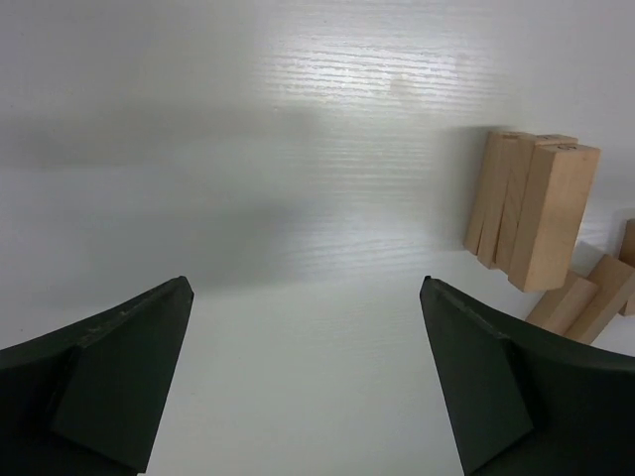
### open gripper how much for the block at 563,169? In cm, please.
2.9 centimeters.

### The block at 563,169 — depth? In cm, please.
17.9 centimeters.

